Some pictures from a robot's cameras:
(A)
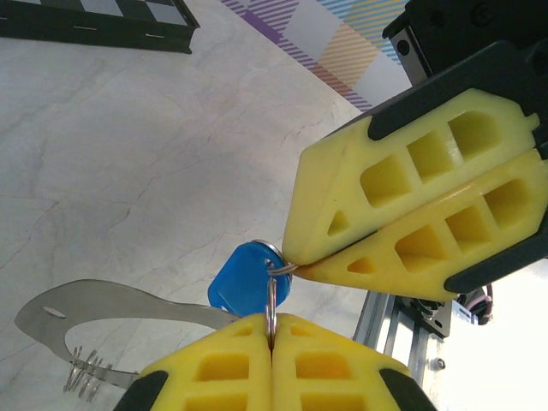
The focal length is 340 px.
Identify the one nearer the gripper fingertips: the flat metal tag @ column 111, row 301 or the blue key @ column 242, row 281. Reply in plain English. The blue key is closer.
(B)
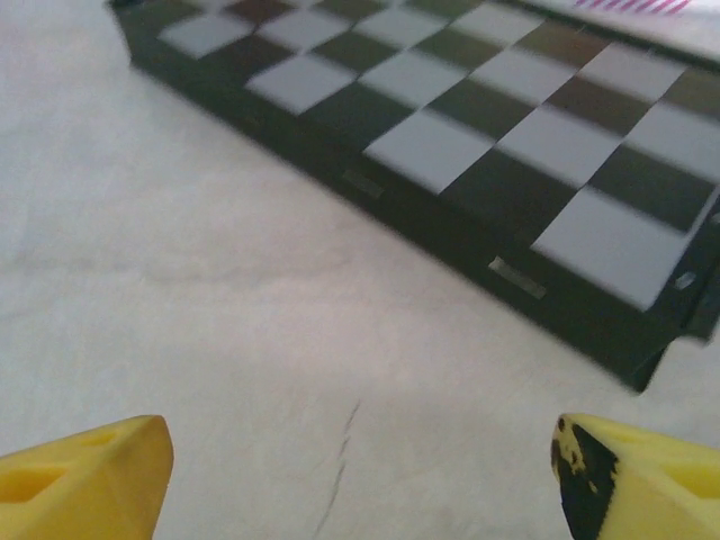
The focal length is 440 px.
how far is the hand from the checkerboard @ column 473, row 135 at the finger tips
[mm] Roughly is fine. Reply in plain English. My estimate: 147 millimetres.
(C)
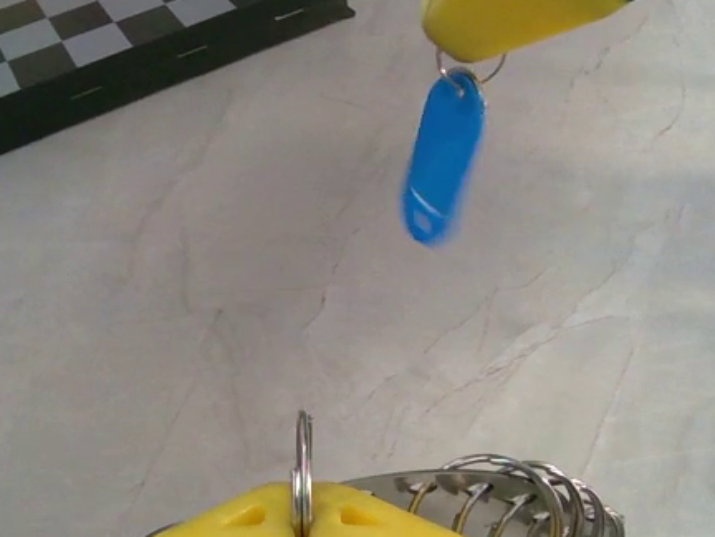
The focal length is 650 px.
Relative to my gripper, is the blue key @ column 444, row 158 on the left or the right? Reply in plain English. The blue key @ column 444, row 158? right.
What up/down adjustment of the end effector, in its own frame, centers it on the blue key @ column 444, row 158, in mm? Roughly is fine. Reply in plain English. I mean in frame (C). 26 millimetres up.
